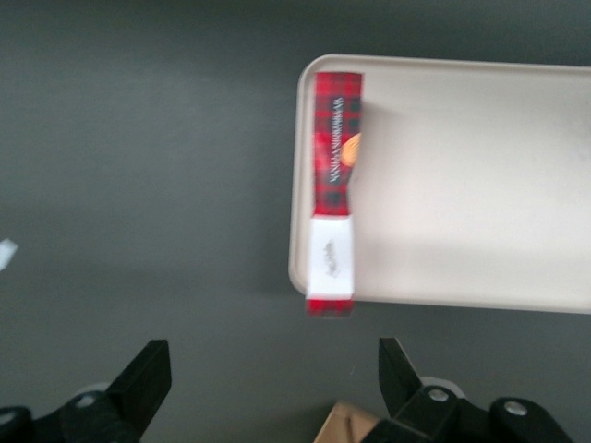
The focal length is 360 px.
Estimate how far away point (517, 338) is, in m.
0.430
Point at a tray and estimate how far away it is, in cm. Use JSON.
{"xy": [462, 185], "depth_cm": 40.2}
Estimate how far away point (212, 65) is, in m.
0.392
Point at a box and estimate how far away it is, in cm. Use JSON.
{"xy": [334, 188], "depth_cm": 31.1}
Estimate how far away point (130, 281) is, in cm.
43.2
